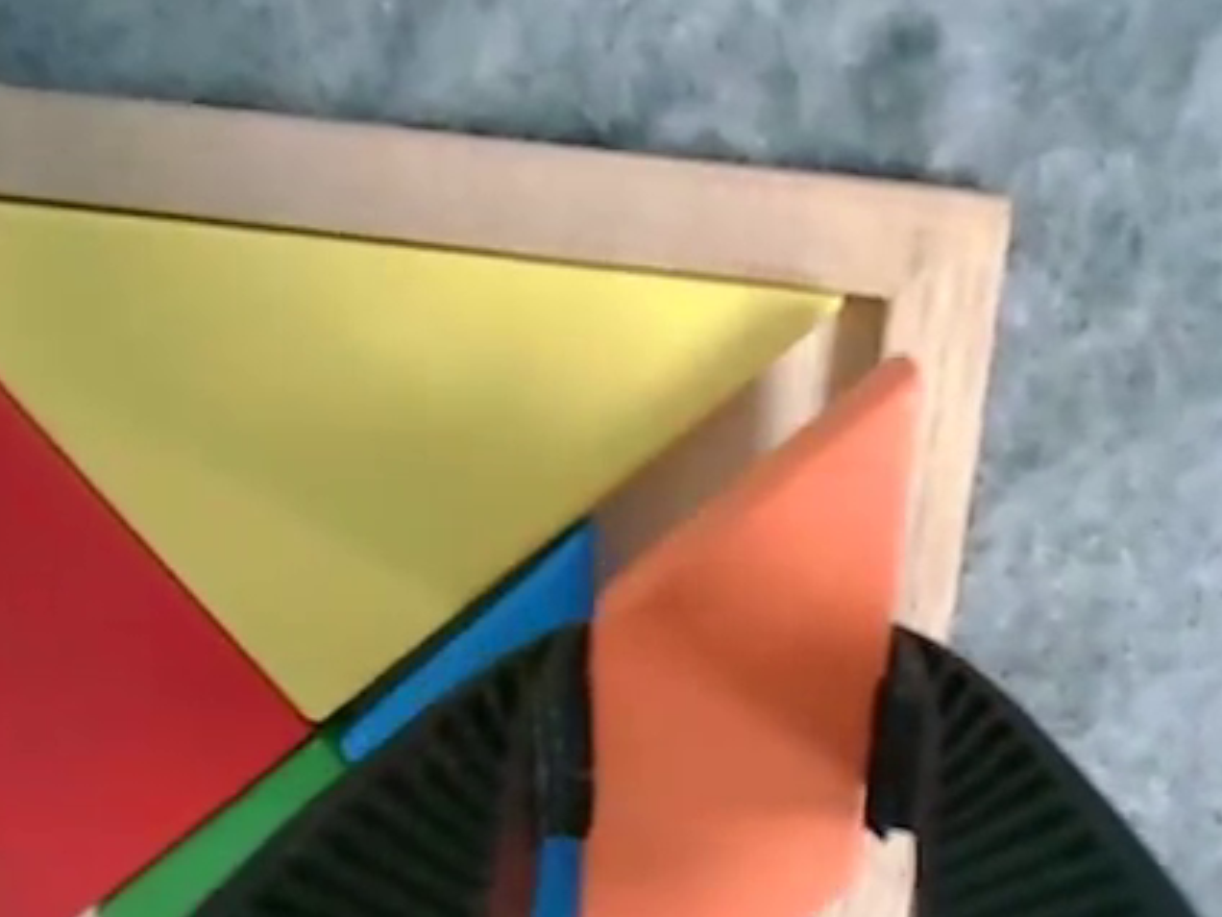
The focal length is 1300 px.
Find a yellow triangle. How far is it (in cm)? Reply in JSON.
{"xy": [341, 428], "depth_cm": 12.5}
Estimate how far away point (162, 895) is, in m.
0.14
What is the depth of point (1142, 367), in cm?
12.4
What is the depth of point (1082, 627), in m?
0.13
